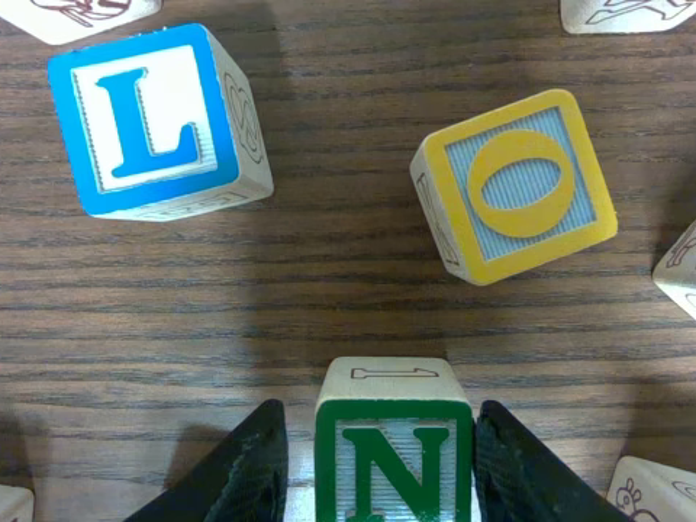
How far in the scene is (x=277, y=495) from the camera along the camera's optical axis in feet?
0.290

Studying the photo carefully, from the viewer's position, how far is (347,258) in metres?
0.117

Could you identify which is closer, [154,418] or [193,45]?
[193,45]

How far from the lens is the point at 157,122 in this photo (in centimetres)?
8.7

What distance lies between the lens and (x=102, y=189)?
0.088 meters

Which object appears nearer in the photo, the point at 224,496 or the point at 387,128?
the point at 224,496

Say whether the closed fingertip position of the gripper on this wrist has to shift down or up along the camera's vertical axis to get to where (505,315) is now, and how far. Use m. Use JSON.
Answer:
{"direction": "up", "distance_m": 0.020}

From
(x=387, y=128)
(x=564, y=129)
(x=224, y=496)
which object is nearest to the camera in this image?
(x=224, y=496)

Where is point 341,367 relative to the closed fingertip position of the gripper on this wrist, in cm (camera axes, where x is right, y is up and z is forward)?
(-0.6, 1.0, 1.2)

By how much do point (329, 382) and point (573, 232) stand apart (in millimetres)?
55

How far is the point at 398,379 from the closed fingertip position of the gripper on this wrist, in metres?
0.011

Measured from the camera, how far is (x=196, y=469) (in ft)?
0.223

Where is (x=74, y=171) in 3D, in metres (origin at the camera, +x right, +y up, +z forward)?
(-0.049, 0.016, 0.088)

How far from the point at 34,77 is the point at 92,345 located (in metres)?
0.067

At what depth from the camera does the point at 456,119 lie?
0.114m

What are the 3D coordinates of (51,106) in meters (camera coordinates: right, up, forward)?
(-0.072, 0.038, 0.119)

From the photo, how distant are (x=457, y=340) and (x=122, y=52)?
94mm

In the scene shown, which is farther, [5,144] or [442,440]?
[5,144]

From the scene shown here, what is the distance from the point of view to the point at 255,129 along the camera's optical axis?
0.110 m

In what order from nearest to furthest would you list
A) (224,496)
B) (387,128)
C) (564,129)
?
(224,496), (564,129), (387,128)

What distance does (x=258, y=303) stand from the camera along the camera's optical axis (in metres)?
0.118

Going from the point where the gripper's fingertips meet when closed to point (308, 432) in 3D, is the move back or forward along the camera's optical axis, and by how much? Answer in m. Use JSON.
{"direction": "forward", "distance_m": 0.024}

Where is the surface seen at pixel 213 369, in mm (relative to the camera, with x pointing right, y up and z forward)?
(-33, -27, 120)

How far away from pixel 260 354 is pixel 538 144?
80mm

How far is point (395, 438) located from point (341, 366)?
2.7cm

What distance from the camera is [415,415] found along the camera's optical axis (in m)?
0.085

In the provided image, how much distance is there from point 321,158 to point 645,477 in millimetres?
108
